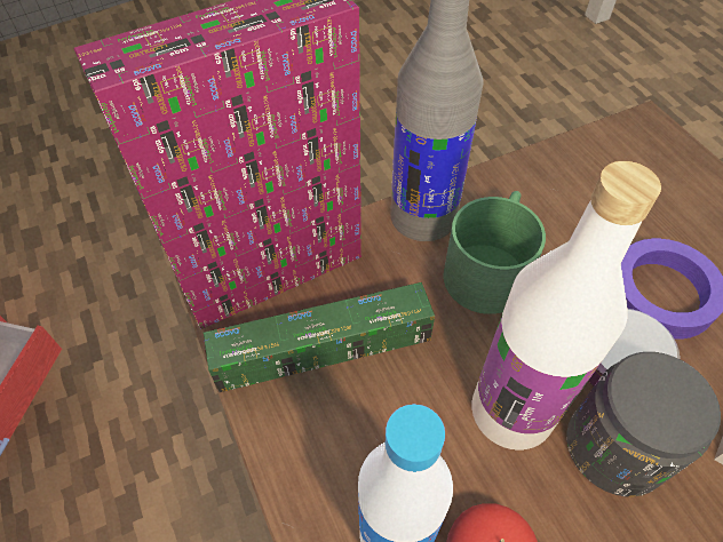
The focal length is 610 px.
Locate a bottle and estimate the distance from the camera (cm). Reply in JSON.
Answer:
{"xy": [405, 483], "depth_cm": 33.0}

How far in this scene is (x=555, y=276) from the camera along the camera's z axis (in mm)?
370

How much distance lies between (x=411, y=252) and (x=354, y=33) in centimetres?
27.9

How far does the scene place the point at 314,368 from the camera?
0.580 metres

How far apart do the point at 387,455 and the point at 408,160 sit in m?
0.331

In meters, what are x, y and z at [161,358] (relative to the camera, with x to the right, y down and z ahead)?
(-0.511, 0.224, 1.551)

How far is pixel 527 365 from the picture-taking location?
41.8cm

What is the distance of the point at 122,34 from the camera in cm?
40.1

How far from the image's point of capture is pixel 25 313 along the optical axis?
5.344ft

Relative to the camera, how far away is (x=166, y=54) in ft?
1.277

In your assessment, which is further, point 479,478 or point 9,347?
point 9,347

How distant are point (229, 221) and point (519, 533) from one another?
1.091 ft

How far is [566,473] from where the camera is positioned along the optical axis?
0.524 meters

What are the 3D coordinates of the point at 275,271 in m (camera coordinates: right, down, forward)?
(-0.085, 0.001, 0.598)

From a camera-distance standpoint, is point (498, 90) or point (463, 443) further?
point (498, 90)

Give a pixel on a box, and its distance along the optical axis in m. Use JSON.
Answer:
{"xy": [240, 142], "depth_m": 0.455}

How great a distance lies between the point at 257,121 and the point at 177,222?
10.6cm

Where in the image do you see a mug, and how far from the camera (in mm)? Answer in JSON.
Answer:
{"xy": [493, 244], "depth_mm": 657}

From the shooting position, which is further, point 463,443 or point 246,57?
point 463,443

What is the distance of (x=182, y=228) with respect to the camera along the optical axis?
19.29 inches
